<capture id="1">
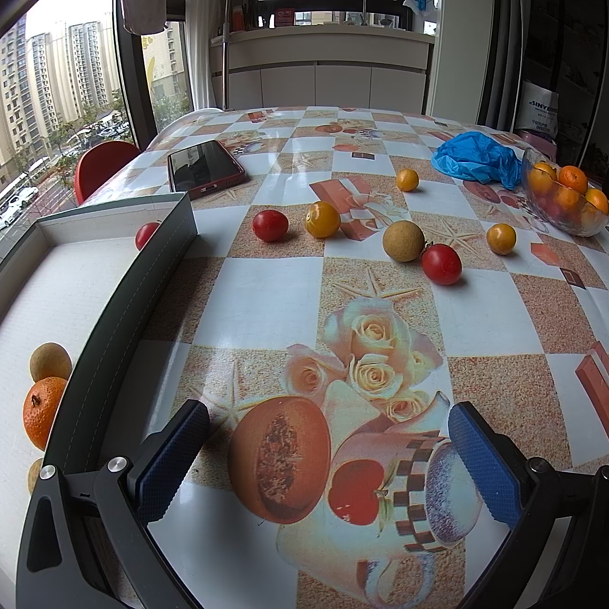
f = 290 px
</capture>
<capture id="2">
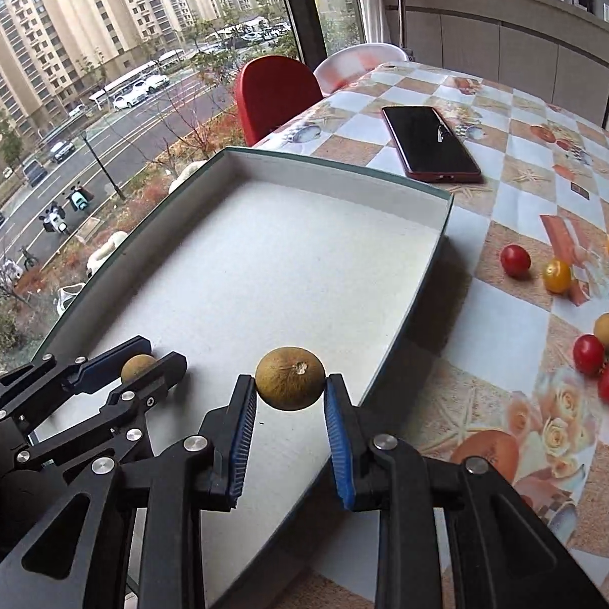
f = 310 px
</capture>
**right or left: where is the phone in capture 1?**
left

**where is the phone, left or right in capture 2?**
right

